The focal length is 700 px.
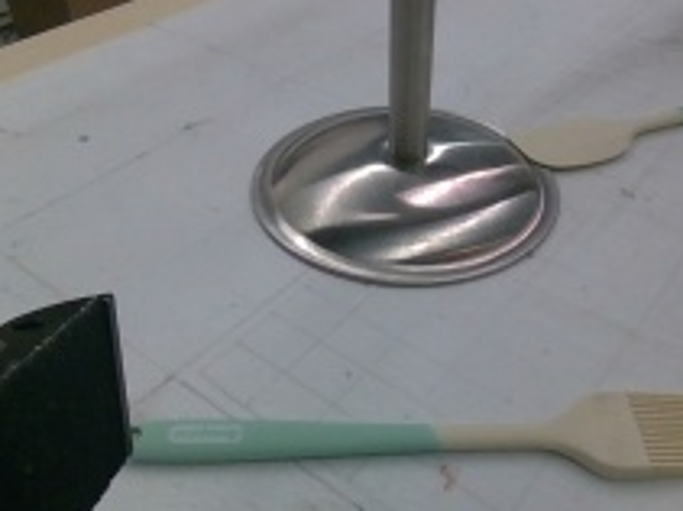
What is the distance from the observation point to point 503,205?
32.5 centimetres

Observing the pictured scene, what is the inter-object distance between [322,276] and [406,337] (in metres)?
0.049

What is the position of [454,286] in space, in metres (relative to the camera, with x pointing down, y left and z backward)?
(0.013, -0.048, -0.290)

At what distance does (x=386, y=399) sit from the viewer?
24.5cm

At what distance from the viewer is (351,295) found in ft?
0.939

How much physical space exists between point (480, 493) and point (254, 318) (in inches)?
4.38

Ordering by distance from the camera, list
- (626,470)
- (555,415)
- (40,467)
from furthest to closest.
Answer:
(555,415), (626,470), (40,467)

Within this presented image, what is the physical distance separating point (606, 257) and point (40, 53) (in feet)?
1.221

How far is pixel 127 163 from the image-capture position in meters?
0.365

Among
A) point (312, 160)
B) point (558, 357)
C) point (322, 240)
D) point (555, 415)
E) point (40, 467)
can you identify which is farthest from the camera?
point (312, 160)

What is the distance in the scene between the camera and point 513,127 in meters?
0.388

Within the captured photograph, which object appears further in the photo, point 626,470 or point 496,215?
point 496,215

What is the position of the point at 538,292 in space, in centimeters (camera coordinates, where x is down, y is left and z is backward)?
(1.5, -8.2, -28.5)

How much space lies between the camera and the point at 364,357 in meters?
0.260

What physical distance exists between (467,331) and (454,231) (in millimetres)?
57

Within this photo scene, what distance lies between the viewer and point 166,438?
230mm

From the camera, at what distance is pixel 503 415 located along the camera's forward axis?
0.784ft

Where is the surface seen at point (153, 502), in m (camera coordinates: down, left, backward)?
(0.076, 0.057, -0.216)

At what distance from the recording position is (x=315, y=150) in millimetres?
362

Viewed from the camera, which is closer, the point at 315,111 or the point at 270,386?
the point at 270,386

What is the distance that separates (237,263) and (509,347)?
0.392 feet

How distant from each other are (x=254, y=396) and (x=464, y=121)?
0.211 m
